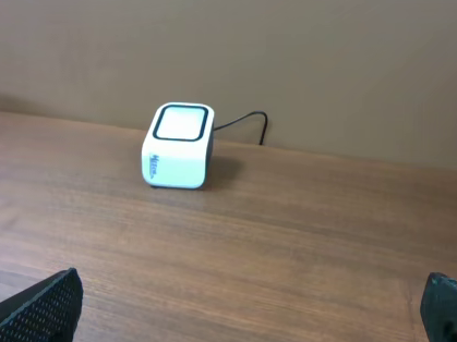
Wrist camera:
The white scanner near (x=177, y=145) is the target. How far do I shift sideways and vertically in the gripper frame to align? 105 mm to the left; 113 mm down
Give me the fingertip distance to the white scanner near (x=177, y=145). 407 mm
